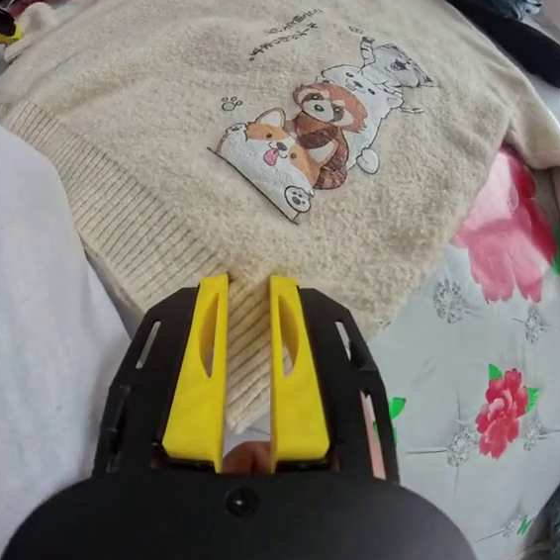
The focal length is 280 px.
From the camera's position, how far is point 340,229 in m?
0.18

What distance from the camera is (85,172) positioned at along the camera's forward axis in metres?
0.16

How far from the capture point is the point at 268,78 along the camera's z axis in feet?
0.66

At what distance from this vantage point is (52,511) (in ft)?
0.10

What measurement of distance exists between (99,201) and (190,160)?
0.233 feet

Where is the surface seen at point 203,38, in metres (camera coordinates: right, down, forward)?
(-0.061, -0.233, 0.200)

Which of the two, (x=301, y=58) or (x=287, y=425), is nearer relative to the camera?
(x=287, y=425)

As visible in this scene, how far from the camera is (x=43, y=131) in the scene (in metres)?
0.16

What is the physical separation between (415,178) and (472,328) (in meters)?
0.12

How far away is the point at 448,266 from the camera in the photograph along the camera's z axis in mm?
205

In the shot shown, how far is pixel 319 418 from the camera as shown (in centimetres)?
6.6

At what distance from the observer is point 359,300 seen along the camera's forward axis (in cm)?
16.8

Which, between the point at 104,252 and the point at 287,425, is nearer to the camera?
the point at 287,425

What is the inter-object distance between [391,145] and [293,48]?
0.425 ft

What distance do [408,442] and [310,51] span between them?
0.33m

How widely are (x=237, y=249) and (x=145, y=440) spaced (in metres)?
0.12

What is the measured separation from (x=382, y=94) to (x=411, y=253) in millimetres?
149

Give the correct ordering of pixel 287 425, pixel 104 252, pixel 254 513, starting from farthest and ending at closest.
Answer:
pixel 104 252 → pixel 287 425 → pixel 254 513

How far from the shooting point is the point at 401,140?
204 millimetres

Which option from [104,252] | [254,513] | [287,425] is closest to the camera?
[254,513]

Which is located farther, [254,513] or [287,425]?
[287,425]

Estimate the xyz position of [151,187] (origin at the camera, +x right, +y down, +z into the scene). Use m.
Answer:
(-0.085, -0.064, 0.168)

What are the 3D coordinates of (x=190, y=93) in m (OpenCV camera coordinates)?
(-0.067, -0.153, 0.190)
